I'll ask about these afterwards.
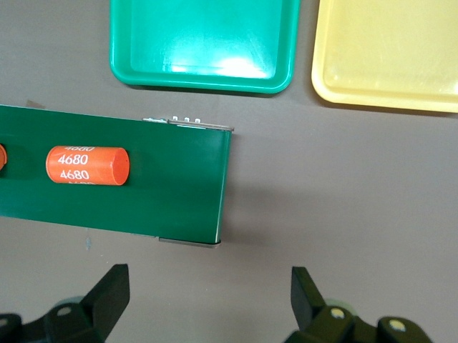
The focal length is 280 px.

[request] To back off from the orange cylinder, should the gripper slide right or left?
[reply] right
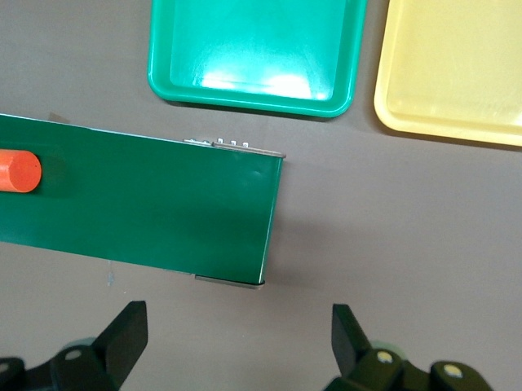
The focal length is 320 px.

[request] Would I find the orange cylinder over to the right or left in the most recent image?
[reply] left
